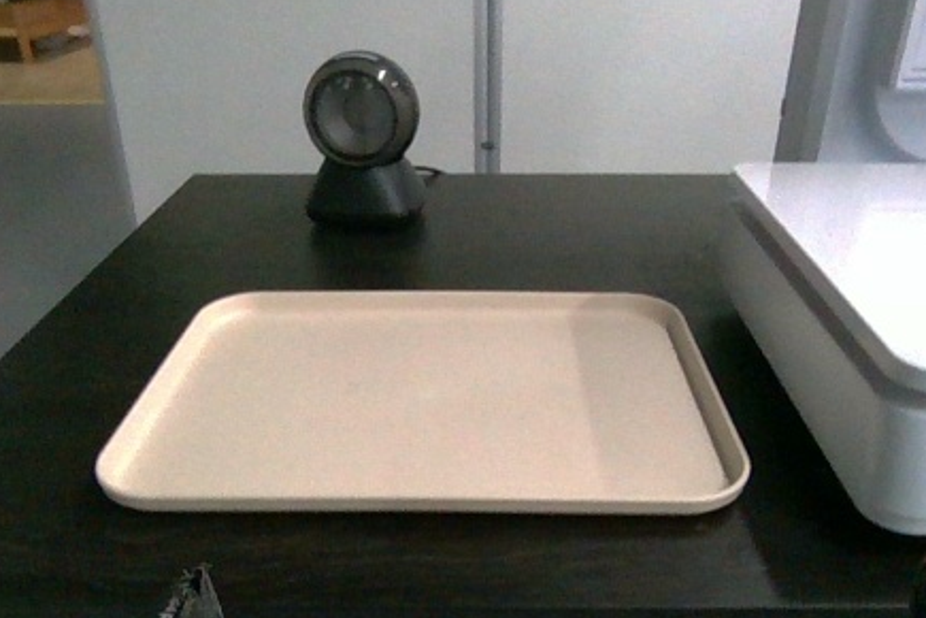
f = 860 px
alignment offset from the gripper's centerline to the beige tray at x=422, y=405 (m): left: 0.041, then down: 0.168
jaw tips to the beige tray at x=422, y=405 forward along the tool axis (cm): 32.4
